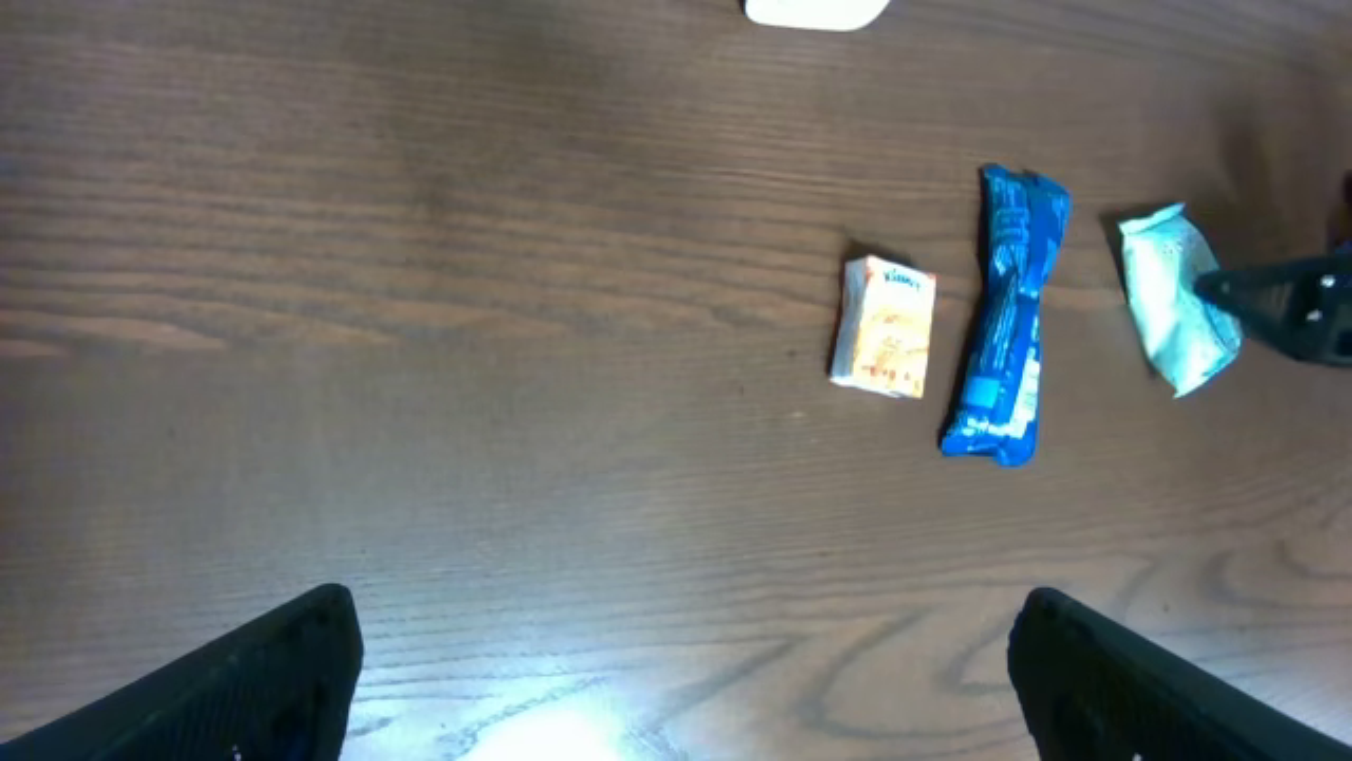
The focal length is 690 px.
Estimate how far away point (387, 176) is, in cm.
34.4
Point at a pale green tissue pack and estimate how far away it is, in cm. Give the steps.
Location: (1190, 330)
Opposite edges: (1149, 217), (1207, 378)
Size in the image = √((1207 − 1149)² + (378 − 217)²) = 171 px
Actual size ≈ 12.5 cm
Depth = focal length × actual size ÷ size in the image = 690 × 12.5 ÷ 171 = 50.4 cm
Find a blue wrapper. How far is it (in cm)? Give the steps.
Location: (993, 430)
Opposite edges: (986, 455), (1029, 177)
Size in the image = √((1029 − 986)² + (455 − 177)²) = 281 px
Actual size ≈ 18.8 cm
Depth = focal length × actual size ÷ size in the image = 690 × 18.8 ÷ 281 = 46.2 cm
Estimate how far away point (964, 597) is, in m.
0.436
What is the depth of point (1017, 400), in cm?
43.2
